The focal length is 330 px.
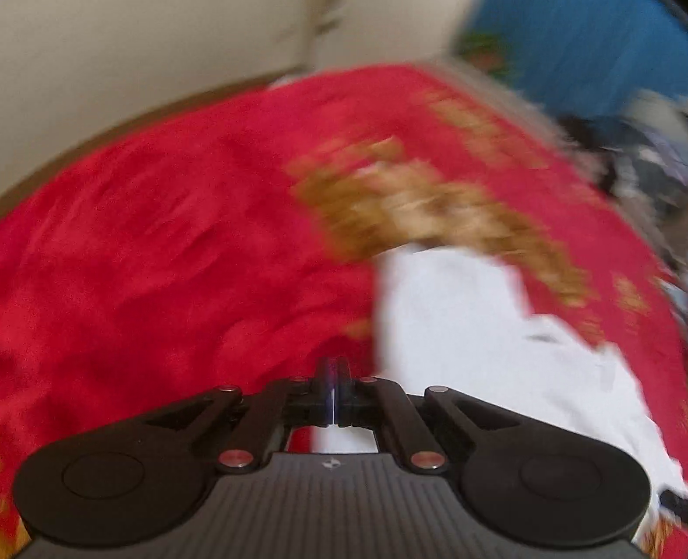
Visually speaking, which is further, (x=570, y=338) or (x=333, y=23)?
(x=333, y=23)

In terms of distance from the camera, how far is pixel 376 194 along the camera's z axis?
14.70 inches

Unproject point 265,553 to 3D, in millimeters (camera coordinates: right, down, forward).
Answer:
(-11, 41, 35)

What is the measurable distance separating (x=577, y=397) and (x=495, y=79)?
2.157m

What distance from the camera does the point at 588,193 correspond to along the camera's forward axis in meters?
0.993

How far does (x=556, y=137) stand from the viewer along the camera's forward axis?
1469mm

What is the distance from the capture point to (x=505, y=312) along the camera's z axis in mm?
292

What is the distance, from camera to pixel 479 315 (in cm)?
27.0

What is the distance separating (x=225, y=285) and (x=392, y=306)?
0.122 m

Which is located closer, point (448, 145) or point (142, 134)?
point (142, 134)

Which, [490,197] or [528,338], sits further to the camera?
[490,197]

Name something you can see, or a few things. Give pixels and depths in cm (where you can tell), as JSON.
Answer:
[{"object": "white garment", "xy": [466, 334], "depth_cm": 25.0}, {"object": "blue curtain", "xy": [583, 50]}]

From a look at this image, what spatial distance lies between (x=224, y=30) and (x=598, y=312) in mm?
1667

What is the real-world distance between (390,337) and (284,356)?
73mm

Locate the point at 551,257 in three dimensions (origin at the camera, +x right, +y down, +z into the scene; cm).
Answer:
(34.4, -3.7, 46.2)

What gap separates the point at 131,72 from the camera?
0.829m

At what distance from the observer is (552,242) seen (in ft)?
1.648

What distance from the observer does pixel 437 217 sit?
39.3 centimetres
